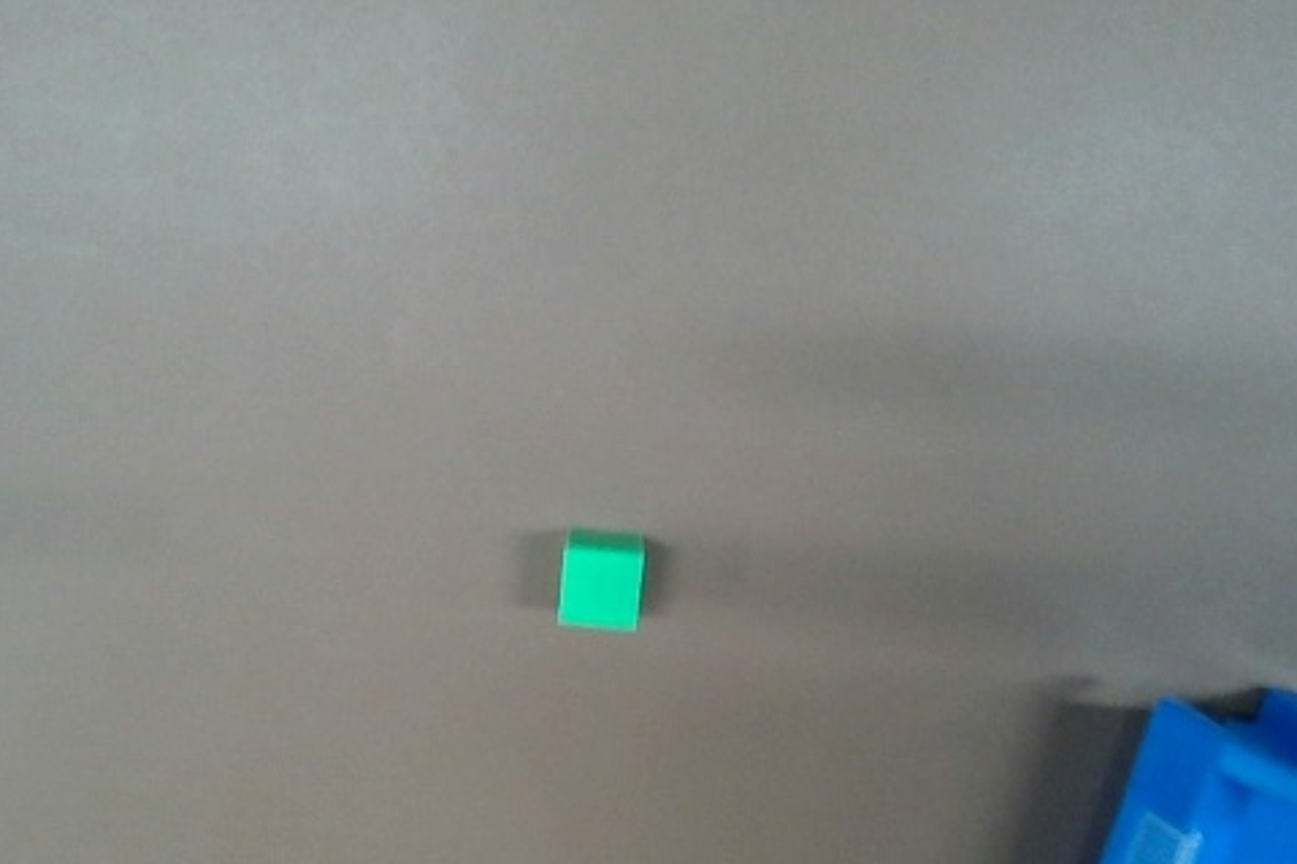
(1) Let me know whether the green cube near [599, 564] exceeds 8.6 centimetres in width. (yes/no)
Solution: no
(2) Give me the range from the camera to the green cube near [599, 564]. Use centimeters.
Solution: 46.3
